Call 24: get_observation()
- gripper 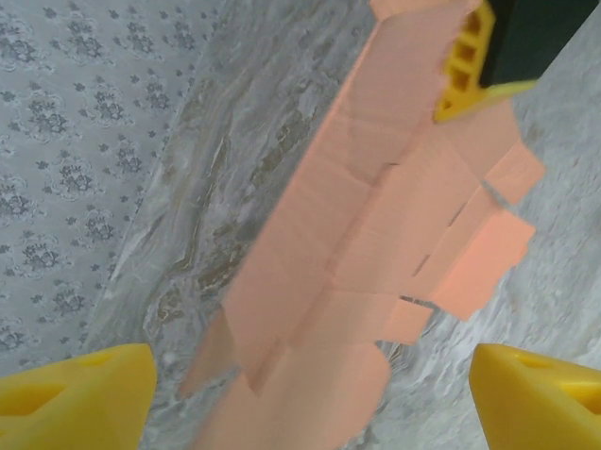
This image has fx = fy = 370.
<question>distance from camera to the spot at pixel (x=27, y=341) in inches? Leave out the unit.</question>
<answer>20.3</answer>
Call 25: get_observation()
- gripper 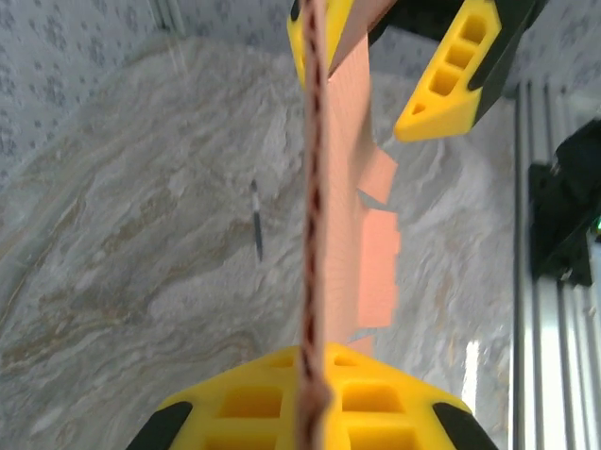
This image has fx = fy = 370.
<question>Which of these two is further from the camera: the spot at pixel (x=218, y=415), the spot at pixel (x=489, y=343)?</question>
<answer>spot at pixel (x=489, y=343)</answer>
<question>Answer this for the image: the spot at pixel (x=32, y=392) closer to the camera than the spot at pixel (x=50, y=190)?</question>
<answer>Yep</answer>
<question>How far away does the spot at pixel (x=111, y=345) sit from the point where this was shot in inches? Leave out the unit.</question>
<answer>16.3</answer>
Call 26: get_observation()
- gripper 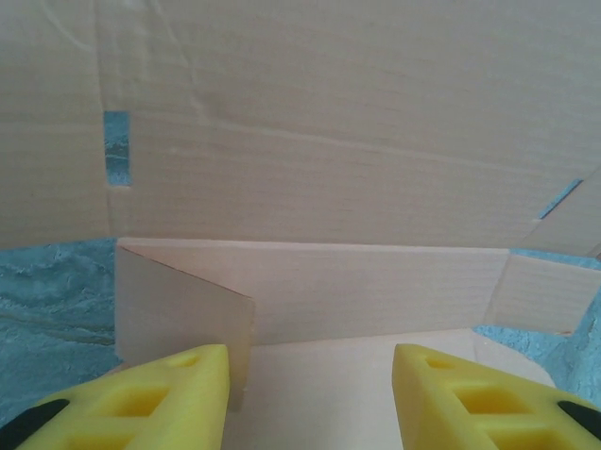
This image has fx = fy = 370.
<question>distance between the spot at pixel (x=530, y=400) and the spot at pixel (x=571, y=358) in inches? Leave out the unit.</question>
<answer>7.7</answer>
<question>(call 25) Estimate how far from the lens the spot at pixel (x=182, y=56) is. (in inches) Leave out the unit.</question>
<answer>28.1</answer>
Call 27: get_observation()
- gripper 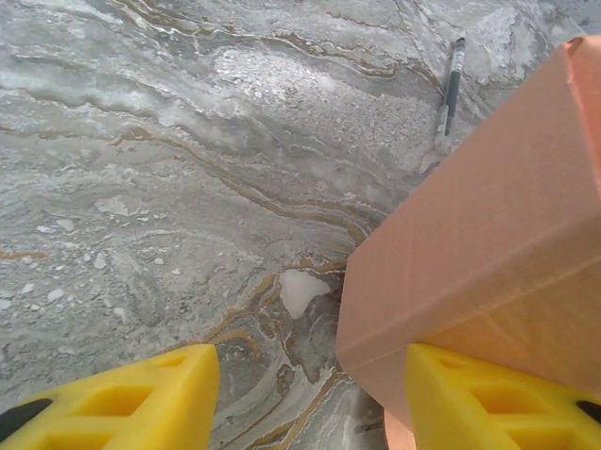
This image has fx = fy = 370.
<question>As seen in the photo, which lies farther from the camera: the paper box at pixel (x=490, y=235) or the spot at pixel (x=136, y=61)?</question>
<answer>spot at pixel (x=136, y=61)</answer>
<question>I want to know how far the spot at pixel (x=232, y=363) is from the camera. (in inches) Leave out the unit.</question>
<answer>4.9</answer>
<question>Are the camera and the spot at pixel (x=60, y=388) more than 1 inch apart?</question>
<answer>Yep</answer>
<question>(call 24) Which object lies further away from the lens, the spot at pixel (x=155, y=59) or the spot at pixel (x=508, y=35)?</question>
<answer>spot at pixel (x=155, y=59)</answer>
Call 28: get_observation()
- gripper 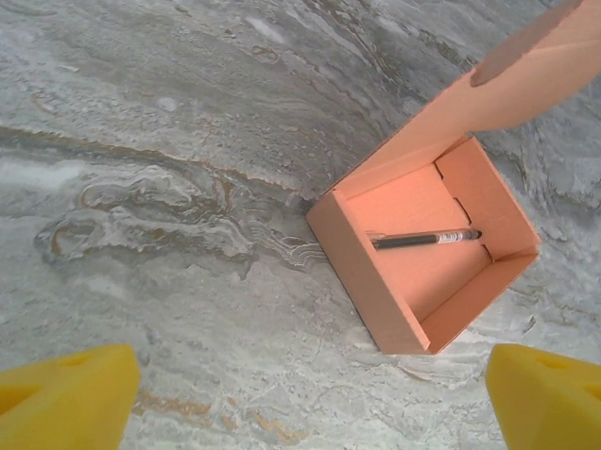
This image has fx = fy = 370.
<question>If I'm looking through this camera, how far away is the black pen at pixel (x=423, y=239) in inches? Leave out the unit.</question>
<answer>10.8</answer>
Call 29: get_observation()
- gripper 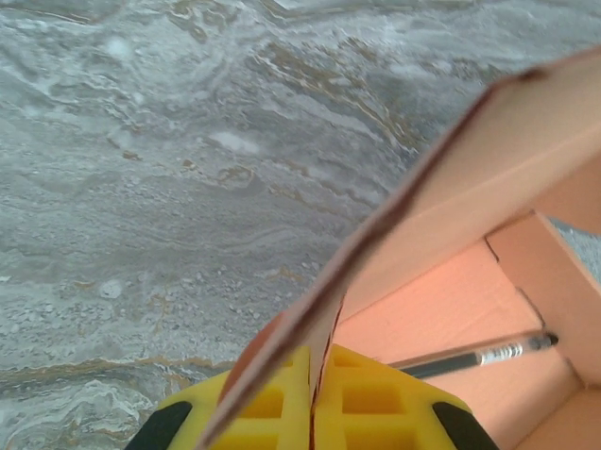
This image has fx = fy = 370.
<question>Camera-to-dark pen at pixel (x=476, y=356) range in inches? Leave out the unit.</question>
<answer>8.0</answer>
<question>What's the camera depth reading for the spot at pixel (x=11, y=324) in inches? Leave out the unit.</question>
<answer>7.1</answer>
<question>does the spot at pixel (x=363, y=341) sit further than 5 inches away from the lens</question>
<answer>Yep</answer>
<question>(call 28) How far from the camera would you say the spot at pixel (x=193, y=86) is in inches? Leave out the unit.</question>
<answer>9.5</answer>
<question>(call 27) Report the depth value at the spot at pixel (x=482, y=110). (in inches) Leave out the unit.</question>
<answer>10.8</answer>
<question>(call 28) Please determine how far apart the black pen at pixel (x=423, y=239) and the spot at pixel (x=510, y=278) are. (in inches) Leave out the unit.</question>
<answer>2.6</answer>
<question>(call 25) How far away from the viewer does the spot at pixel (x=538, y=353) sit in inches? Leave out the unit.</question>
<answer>16.1</answer>
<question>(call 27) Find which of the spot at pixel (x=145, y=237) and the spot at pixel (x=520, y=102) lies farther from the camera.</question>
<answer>spot at pixel (x=145, y=237)</answer>
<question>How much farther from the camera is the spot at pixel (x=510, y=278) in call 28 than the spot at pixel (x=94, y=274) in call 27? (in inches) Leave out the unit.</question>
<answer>5.4</answer>
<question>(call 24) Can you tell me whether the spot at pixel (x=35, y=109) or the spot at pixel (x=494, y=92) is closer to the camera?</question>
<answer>spot at pixel (x=494, y=92)</answer>
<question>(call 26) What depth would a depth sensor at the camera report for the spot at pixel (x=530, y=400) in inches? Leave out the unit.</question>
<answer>2.4</answer>
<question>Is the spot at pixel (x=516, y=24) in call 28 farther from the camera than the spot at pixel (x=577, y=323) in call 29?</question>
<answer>Yep</answer>
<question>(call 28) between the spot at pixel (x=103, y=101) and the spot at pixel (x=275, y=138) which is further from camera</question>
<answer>spot at pixel (x=275, y=138)</answer>
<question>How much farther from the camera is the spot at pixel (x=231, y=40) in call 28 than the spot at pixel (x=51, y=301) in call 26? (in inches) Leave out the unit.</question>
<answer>3.5</answer>
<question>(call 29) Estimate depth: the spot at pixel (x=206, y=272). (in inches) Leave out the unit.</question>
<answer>8.1</answer>
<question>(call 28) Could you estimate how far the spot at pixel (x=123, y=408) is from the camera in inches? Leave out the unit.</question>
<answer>3.5</answer>
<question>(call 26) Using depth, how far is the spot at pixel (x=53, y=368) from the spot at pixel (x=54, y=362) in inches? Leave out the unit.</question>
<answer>0.1</answer>
